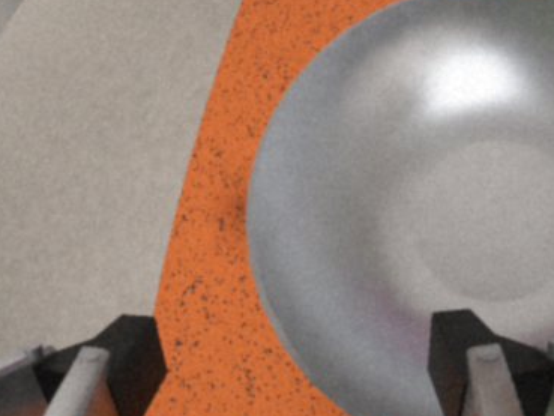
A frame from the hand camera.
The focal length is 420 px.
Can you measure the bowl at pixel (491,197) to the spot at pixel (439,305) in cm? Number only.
5.6
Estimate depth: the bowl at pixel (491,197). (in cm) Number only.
17.8
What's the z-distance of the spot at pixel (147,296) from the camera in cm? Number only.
143.1
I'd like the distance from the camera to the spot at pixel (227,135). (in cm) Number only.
26.9
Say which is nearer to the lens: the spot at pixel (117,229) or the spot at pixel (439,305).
spot at pixel (439,305)
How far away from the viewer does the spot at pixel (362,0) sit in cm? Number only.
26.6
